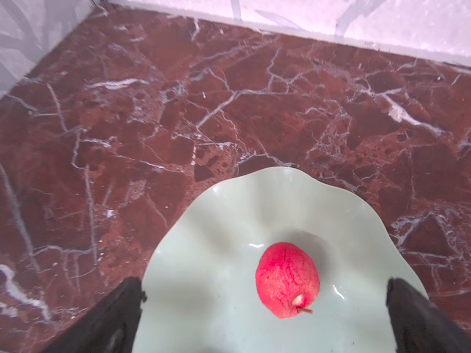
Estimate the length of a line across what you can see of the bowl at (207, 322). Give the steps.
Real size ≈ 21.7 cm
Opposite edges: (147, 266), (409, 266)
Size in pixels = 409 - 147 = 262 px
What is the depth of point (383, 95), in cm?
33.9
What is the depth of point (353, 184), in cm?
29.0
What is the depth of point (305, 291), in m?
0.202
